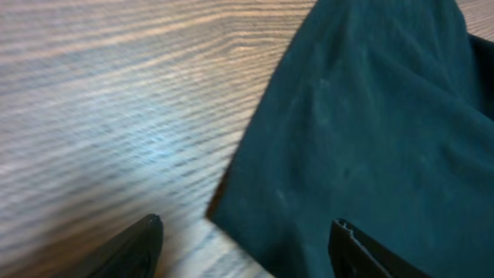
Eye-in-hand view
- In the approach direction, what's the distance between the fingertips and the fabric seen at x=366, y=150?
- Something like 74 millimetres.
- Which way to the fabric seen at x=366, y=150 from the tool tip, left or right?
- Right, that's it.
